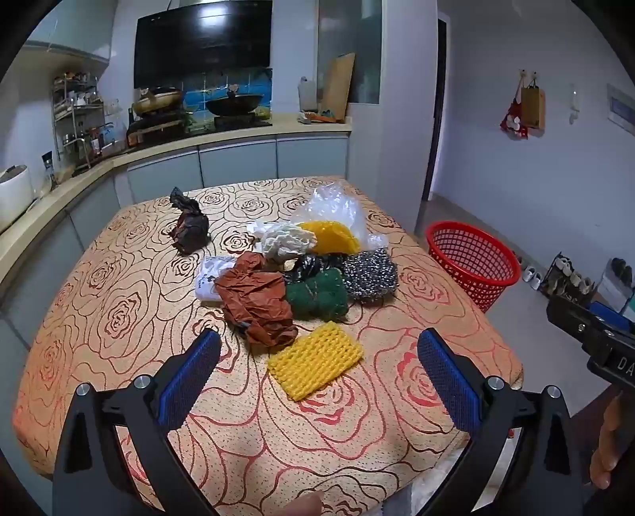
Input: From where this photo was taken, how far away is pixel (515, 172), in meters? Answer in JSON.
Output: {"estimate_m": 1.376}
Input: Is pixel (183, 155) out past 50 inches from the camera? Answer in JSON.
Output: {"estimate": false}
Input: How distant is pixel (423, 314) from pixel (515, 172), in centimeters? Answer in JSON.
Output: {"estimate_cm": 200.9}
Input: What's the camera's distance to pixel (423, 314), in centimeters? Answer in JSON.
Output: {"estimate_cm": 25.9}
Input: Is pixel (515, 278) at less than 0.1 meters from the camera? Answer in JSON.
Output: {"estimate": false}
